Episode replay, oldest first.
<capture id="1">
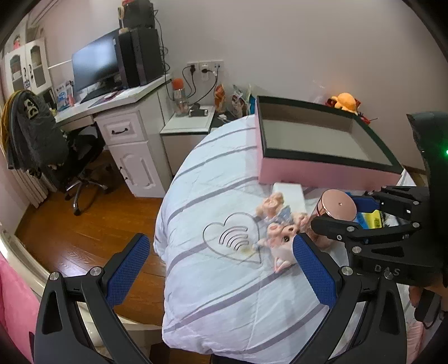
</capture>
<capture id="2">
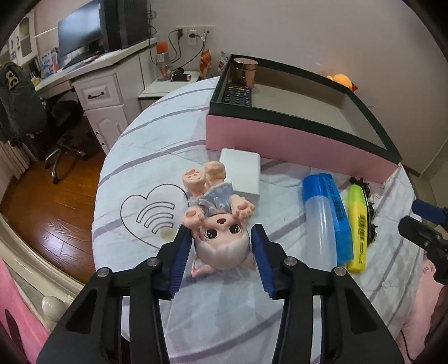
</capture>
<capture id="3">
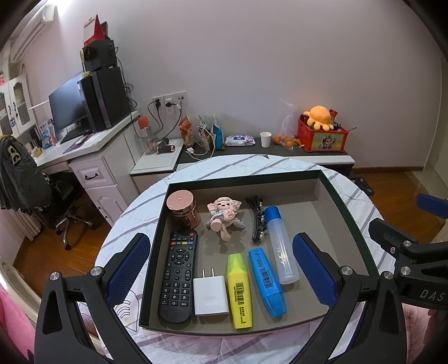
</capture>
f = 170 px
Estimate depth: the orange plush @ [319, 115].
about 88.6 cm
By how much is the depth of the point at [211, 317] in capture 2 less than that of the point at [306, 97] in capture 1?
92.7 cm
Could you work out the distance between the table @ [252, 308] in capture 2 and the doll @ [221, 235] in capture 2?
about 6.3 cm
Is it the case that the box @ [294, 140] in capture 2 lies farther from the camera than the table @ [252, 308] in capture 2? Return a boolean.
true
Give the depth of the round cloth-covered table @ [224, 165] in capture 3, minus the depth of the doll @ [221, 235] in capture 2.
31.2 cm
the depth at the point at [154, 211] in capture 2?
about 14.0 cm
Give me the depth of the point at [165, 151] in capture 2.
about 18.1 cm
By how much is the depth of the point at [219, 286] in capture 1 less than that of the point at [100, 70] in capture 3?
48.5 cm
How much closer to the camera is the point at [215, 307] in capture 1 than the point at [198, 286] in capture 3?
5.1 cm
